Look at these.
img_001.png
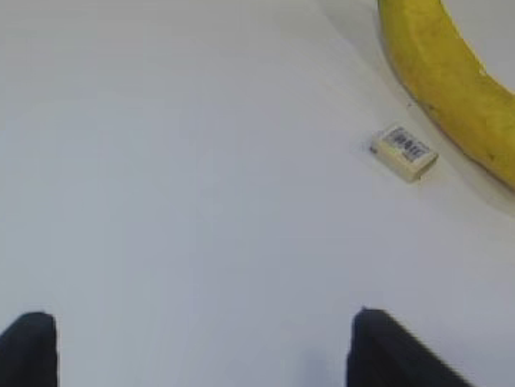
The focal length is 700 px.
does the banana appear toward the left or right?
right
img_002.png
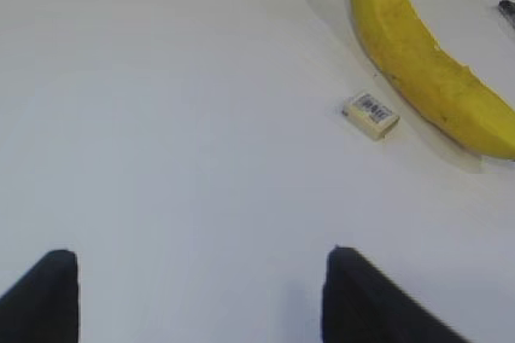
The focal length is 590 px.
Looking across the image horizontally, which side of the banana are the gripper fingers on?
left
